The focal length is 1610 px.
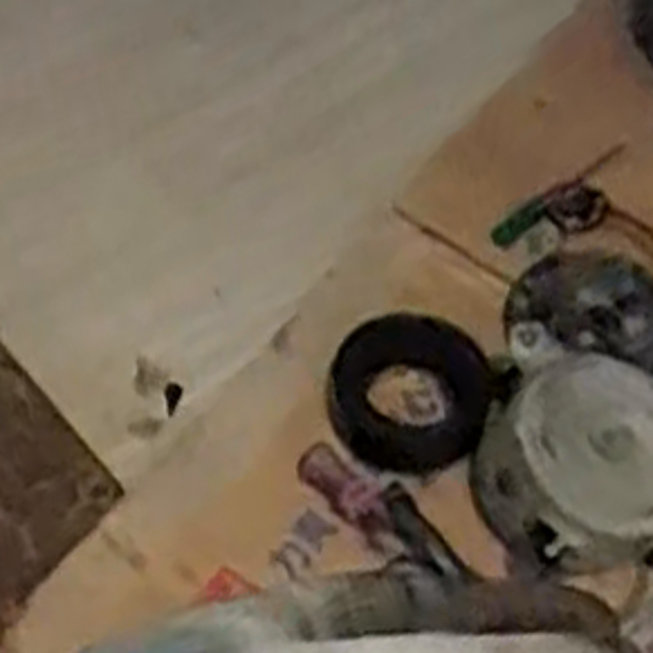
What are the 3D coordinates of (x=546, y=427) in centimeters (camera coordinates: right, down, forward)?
(11.3, 5.2, 84.8)

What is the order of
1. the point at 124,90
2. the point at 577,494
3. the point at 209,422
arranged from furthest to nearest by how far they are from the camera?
the point at 124,90 → the point at 209,422 → the point at 577,494

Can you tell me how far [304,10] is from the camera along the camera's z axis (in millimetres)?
1137

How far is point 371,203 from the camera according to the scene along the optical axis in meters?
1.052

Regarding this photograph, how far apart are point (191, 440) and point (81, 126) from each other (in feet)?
0.812

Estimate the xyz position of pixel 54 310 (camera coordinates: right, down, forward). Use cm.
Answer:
(-17.2, -1.0, 101.2)

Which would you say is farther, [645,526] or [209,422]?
[209,422]

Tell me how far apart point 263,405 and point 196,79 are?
0.814 ft

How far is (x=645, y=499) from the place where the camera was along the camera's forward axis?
838mm

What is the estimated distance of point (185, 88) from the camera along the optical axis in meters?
1.056

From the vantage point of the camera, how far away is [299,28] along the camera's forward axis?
1.122 m

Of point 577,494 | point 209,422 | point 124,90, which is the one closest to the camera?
point 577,494

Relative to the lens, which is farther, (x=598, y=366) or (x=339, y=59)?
(x=339, y=59)

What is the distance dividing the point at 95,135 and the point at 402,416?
0.272 metres

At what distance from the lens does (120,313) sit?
1.006 metres

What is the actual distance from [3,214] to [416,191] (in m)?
0.273

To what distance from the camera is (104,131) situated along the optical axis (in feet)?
3.395

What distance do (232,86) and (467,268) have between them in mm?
224

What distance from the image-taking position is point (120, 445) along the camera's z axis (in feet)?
3.047

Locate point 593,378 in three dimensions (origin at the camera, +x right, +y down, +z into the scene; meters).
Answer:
(0.142, 0.027, 0.881)

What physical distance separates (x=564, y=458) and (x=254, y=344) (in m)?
0.217

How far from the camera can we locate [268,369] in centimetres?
95.6

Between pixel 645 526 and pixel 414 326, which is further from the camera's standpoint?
pixel 414 326
